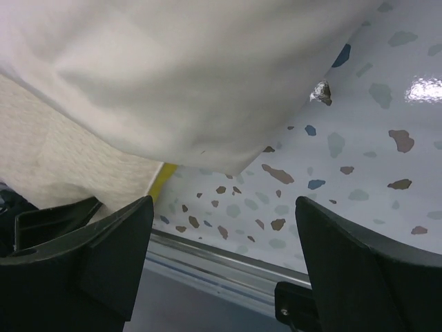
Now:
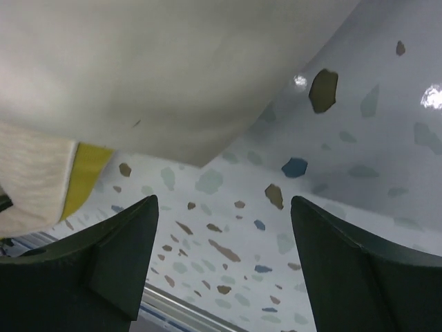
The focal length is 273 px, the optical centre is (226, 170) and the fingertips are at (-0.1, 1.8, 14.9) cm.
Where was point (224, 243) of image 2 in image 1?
[277, 165]
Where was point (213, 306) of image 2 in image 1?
[268, 250]
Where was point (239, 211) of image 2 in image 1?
[290, 123]
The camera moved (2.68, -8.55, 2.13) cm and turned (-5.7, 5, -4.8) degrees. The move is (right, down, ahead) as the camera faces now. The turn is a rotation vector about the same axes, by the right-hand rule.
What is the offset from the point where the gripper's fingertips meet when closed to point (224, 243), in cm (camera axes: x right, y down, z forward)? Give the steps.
Match in image 1: (277, 165)
Lens distortion: small
Without the rotation = (277, 165) rotated by (5.7, -5, 4.8) degrees = (254, 141)
Disparity in y = 141 - 243 = -102 px
Pixels from centre = 141 - 170 = -29 px
Depth = (focal length * move down - pixels from centre * move ahead) / disparity = (273 * (-8.55) - (-29) * 2.13) / (-102) = (-2334.15 - (-61.77)) / (-102) = -2272.38 / (-102) = 22.3 cm
Right of the camera = (x - centre x) * depth / focal length = (224 - 226) * 22.3 / 273 = -0.2 cm
Down from the camera = (y - centre y) * depth / focal length = (243 - 170) * 22.3 / 273 = 6.0 cm
From the fingertips = (right, down, depth) - fingertips = (-0.2, 6.0, 22.3) - (-0.1, 1.8, 14.9) = (-0.1, 4.2, 7.4) cm
Would the fingertips close on that exact spot? no
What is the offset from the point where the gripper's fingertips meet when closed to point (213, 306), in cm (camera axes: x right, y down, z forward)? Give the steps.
Match in image 1: (268, 250)
Lens distortion: small
Without the rotation = (268, 250) rotated by (5.7, -5, 4.8) degrees = (238, 223)
Disparity in y = 223 - 306 = -83 px
Pixels from centre = 223 - 170 = 53 px
Depth = (focal length * move down - pixels from centre * move ahead) / disparity = (273 * (-8.55) - 53 * 2.13) / (-83) = (-2334.15 - 112.89) / (-83) = -2447.04 / (-83) = 29.5 cm
Right of the camera ~ -1.4 cm
Down from the camera ~ 14.9 cm
From the fingertips = (right, down, depth) - fingertips = (-1.4, 14.9, 29.5) - (-0.1, 1.8, 14.9) = (-1.3, 13.1, 14.6) cm
Would the fingertips close on that exact spot? no
